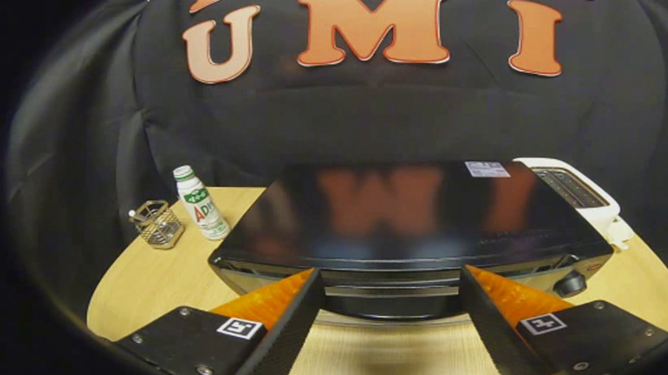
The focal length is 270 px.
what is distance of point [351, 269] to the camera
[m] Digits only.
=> 0.195
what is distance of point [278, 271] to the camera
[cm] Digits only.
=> 21.0
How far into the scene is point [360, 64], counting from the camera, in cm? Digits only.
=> 61.1
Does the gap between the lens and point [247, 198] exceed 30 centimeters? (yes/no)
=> yes
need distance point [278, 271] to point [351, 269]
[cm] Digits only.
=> 6.3
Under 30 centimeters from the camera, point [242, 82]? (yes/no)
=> no
